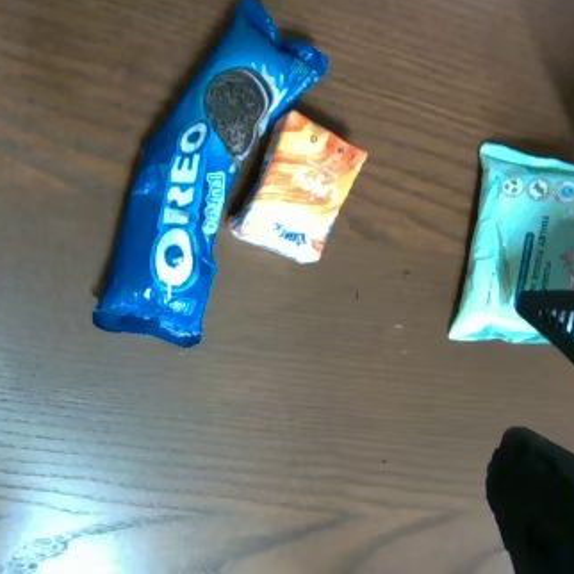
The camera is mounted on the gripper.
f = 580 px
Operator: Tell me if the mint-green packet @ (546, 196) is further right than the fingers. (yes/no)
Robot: yes
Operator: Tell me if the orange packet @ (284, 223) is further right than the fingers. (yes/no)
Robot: yes
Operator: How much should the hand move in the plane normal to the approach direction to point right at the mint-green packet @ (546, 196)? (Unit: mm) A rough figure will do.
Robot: Move 218 mm right and 60 mm down.
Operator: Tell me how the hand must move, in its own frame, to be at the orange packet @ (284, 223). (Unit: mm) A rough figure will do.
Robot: You'd move 39 mm right, 52 mm down and 222 mm forward.
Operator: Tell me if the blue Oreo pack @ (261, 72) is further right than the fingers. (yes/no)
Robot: yes
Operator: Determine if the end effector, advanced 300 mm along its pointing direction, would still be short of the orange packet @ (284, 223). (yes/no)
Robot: no
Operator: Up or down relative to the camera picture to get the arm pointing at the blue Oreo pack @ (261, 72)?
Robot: Looks like up.
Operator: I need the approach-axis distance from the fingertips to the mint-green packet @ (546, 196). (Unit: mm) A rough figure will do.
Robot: Around 284 mm forward.
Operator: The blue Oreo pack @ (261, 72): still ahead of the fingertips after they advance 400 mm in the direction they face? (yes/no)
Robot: no
